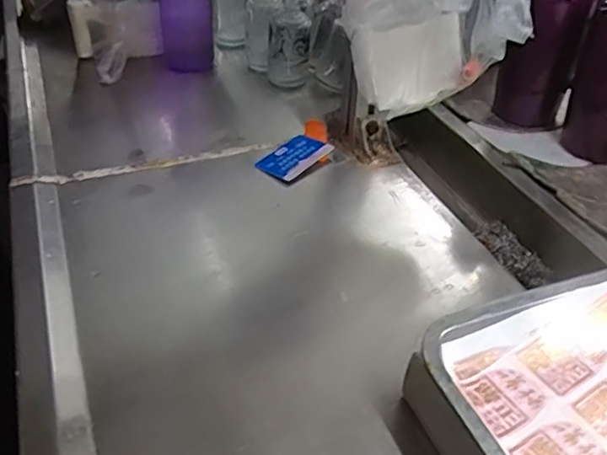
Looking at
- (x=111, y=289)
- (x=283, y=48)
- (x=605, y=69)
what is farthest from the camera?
(x=283, y=48)

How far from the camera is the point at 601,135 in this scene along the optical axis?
62.0 centimetres

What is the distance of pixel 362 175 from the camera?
65.6cm

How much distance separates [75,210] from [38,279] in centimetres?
10.8

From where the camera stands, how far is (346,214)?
2.053 ft

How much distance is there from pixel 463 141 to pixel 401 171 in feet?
0.253

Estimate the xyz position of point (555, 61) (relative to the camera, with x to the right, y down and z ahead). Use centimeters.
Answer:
(28.8, -19.0, 66.2)

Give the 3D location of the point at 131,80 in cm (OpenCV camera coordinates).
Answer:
(-23.9, -20.4, 80.2)

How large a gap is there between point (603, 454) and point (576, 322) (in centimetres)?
9.9

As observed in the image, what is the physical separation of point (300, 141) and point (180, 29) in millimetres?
288

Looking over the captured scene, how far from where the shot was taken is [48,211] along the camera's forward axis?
22.38 inches

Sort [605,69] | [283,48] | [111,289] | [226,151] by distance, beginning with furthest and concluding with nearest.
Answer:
[283,48] → [226,151] → [605,69] → [111,289]

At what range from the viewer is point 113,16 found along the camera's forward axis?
0.774 m

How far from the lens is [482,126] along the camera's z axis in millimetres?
688

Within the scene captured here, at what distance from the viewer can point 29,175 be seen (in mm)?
599

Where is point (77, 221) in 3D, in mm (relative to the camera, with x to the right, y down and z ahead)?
(-222, -6, 567)

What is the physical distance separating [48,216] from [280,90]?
373 mm

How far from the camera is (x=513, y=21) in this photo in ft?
1.582

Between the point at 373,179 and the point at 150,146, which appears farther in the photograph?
the point at 150,146

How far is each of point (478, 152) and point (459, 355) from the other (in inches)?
12.58

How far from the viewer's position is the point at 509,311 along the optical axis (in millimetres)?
412

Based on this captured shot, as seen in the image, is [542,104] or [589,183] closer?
[589,183]

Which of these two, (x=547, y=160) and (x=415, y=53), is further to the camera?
(x=547, y=160)
